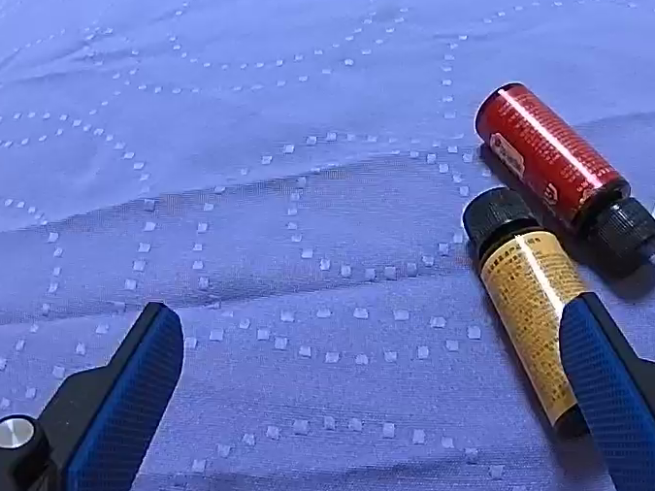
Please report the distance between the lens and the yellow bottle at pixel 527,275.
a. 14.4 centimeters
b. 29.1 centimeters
a. 14.4 centimeters
